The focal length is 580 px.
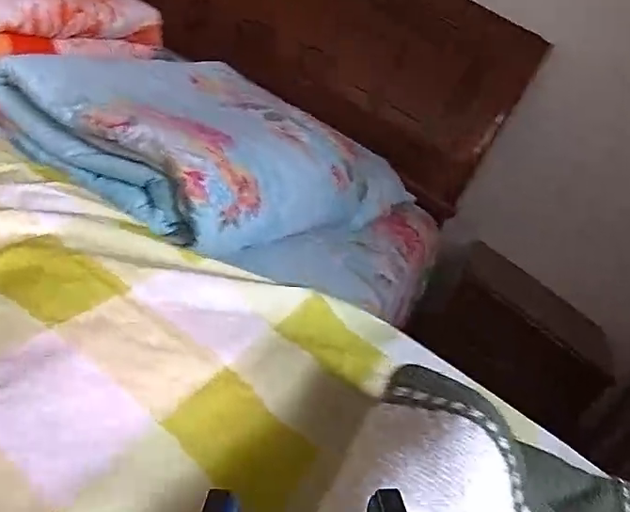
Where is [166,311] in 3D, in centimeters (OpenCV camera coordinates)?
(-6.3, 2.3, 24.2)

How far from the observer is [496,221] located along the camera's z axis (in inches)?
62.77

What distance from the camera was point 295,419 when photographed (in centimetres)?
23.6

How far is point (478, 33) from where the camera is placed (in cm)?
145.2

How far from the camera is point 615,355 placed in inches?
59.81

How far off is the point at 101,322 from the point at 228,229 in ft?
1.632

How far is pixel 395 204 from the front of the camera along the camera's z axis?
1347 millimetres

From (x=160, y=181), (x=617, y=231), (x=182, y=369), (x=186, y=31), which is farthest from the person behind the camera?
(x=186, y=31)

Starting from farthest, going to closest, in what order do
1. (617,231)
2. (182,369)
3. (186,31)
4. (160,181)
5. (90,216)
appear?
(186,31)
(617,231)
(160,181)
(90,216)
(182,369)

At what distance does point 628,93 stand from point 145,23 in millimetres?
1232

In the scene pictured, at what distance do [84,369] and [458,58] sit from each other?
1478mm

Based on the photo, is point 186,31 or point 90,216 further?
point 186,31

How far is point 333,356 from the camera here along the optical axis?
292 mm

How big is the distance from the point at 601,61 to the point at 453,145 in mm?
497

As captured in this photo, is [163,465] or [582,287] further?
[582,287]

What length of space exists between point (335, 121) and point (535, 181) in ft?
1.889

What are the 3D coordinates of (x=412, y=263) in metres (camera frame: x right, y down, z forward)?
(0.203, 0.013, 1.203)

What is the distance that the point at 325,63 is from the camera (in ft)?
5.130

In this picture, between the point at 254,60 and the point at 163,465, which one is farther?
the point at 254,60

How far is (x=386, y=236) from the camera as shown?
120.5 cm

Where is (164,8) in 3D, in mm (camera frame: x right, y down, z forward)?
(-468, -807, 1690)

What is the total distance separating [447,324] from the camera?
1.347 meters

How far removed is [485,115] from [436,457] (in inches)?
55.35
